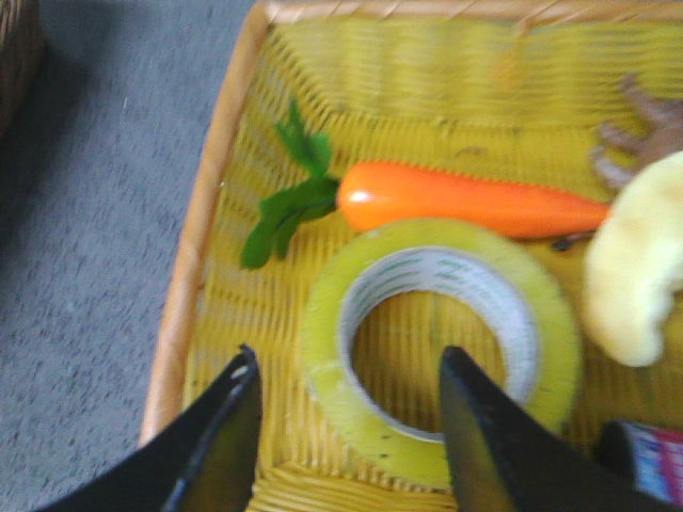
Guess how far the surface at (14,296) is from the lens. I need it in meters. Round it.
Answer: 0.30
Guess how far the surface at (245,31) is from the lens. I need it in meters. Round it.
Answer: 0.29
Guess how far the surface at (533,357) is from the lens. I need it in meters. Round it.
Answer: 0.22
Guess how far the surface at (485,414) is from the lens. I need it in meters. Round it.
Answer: 0.09
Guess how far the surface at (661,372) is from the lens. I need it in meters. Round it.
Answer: 0.25
